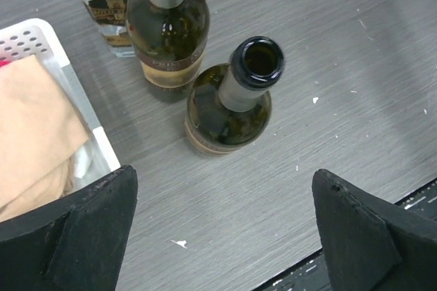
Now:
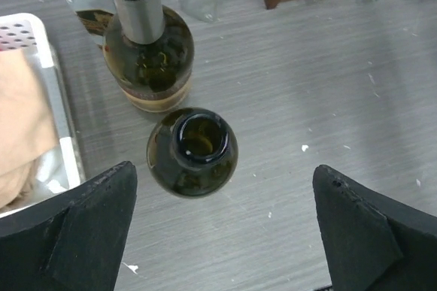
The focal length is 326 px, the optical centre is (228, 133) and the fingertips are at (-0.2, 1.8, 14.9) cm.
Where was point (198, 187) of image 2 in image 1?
[240, 135]
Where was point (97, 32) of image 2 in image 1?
[107, 21]
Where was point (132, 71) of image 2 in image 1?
[158, 41]
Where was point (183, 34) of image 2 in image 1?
out of view
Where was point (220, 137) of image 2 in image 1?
[278, 58]
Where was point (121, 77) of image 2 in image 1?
[148, 49]
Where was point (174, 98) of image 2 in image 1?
[193, 69]
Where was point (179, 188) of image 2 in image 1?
[223, 138]
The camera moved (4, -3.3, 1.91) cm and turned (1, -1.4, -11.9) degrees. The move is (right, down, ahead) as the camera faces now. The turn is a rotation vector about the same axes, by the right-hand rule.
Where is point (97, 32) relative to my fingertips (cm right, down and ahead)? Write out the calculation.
Same point in image 1: (107, 21)
Lens distortion: small
With the camera's turn undone = (107, 21) rotated by (-1, 1.4, 11.9) degrees = (141, 7)
Parallax in x = 141 − 97 = 44 px
Pixels from centre = 141 − 228 = -87 px
Depth = (focal length × move right − pixels from centre × move ahead) / parallax = (326 × 4 − (-87) × 1.91) / 44 = (1304 − (-166.17)) / 44 = 1470.17 / 44 = 33.4 cm
Right of the camera = (x − centre x) × depth / focal length = (97 − 228) × 33.4 / 326 = -13.4 cm
Down from the camera = (y − centre y) × depth / focal length = (32 − 133) × 33.4 / 326 = -10.3 cm
Offset = (right, down, depth) − fingertips = (-13.4, -10.3, 33.4) − (-0.2, 1.8, 14.9) = (-13.2, -12.1, 18.5) cm
Is that point where the fingertips would close? no
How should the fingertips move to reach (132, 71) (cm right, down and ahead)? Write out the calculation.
Same point in image 1: (158, 41)
Lens distortion: small
With the camera's turn undone = (158, 41) rotated by (-1, 1.4, 11.9) degrees = (186, 36)
Parallax in x = 186 − 132 = 54 px
Pixels from centre = 186 − 228 = -42 px
Depth = (focal length × move right − pixels from centre × move ahead) / parallax = (326 × 4 − (-42) × 1.91) / 54 = (1304 − (-80.22)) / 54 = 1384.22 / 54 = 25.6 cm
Right of the camera = (x − centre x) × depth / focal length = (132 − 228) × 25.6 / 326 = -7.5 cm
Down from the camera = (y − centre y) × depth / focal length = (71 − 133) × 25.6 / 326 = -4.9 cm
Offset = (right, down, depth) − fingertips = (-7.5, -4.9, 25.6) − (-0.2, 1.8, 14.9) = (-7.3, -6.7, 10.7) cm
Is that point where the fingertips would close? no
